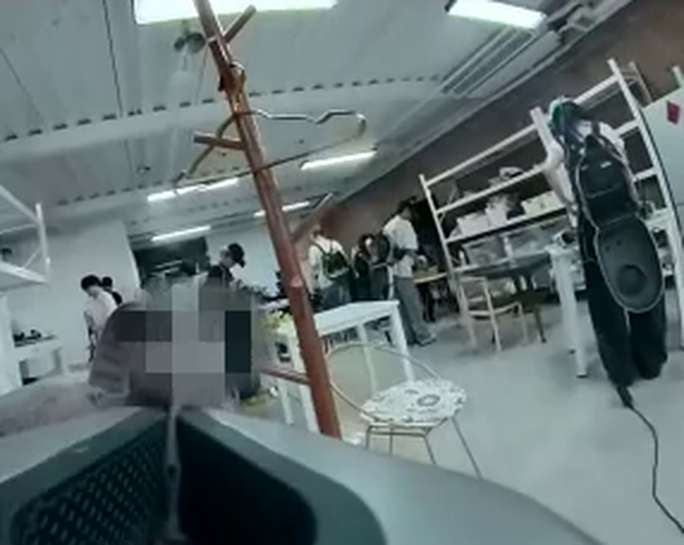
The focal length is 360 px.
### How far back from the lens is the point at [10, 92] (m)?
1.648 m

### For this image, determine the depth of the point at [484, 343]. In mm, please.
3697 mm

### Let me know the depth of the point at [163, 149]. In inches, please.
137.6 in

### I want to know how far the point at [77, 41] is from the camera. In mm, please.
1607 mm

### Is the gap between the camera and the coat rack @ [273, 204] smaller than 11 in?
nope

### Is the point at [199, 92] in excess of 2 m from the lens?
yep

